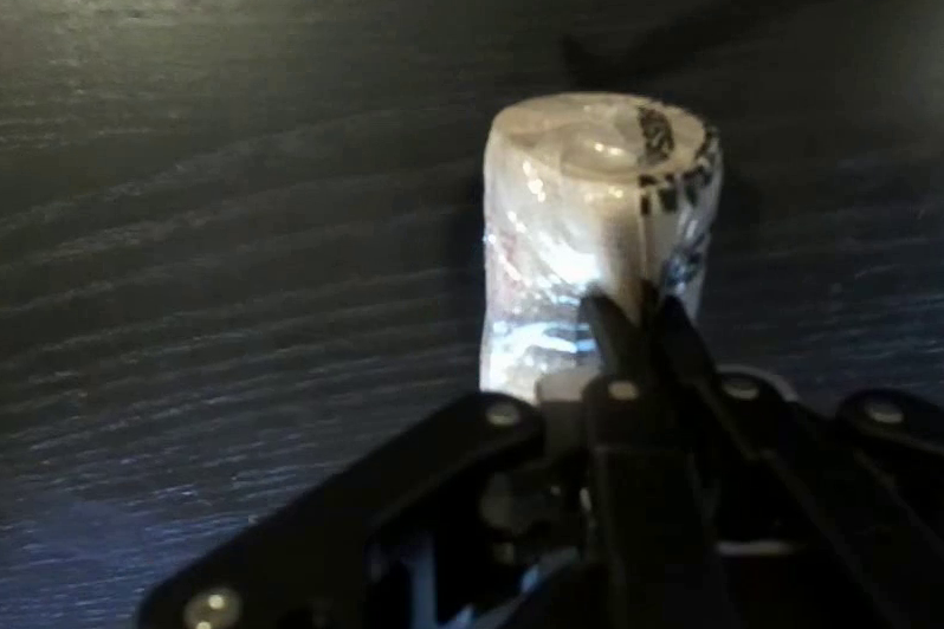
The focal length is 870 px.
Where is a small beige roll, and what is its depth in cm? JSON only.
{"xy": [603, 160], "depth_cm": 16.7}
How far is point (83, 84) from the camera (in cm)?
23.1
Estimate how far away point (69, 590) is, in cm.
27.0
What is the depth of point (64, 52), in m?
0.229
